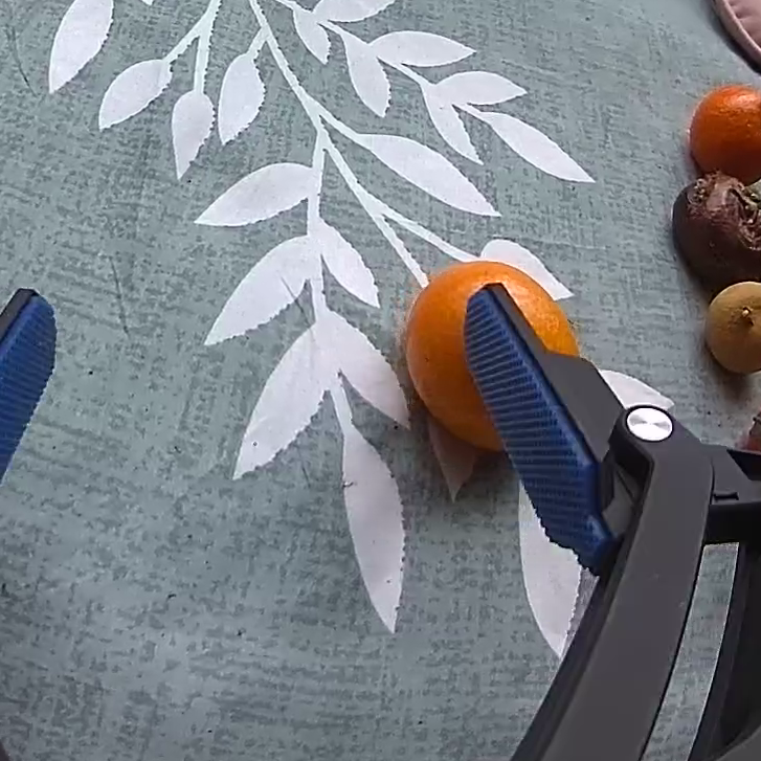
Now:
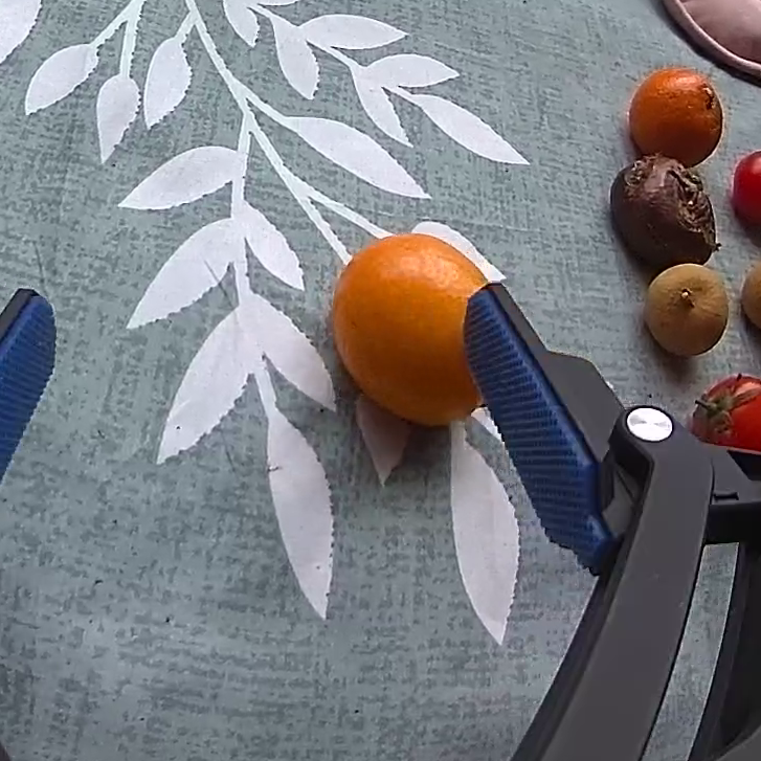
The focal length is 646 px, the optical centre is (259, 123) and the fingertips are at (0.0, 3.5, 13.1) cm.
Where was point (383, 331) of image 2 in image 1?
[450, 347]
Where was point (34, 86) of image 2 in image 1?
[107, 101]
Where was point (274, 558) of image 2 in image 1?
[346, 572]
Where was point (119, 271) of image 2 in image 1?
[196, 287]
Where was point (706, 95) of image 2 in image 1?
out of view
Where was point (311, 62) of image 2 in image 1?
[382, 79]
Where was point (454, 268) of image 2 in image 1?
[522, 285]
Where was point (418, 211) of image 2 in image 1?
[488, 229]
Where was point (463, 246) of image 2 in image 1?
[532, 264]
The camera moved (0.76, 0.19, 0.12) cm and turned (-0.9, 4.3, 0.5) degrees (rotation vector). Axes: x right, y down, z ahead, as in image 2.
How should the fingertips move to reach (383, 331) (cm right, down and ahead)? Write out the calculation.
Match in image 1: (450, 347)
Lens distortion: too large to triangulate
Estimated depth ≈ 12.2 cm
Right of the camera ≈ 2.5 cm
Down from the camera ≈ 4.1 cm
From the fingertips = (right, down, depth) - fingertips = (2.5, 4.1, 12.2) - (0.0, 3.5, 13.1) = (2.5, 0.6, -0.9) cm
Between the fingers? maybe
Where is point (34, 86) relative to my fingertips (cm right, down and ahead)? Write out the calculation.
Match in image 1: (107, 101)
Lens distortion: too large to triangulate
Estimated depth ≈ 18.4 cm
Right of the camera ≈ -6.7 cm
Down from the camera ≈ -1.1 cm
From the fingertips = (right, down, depth) - fingertips = (-6.7, -1.1, 18.4) - (0.0, 3.5, 13.1) = (-6.7, -4.6, 5.3) cm
Between the fingers? no
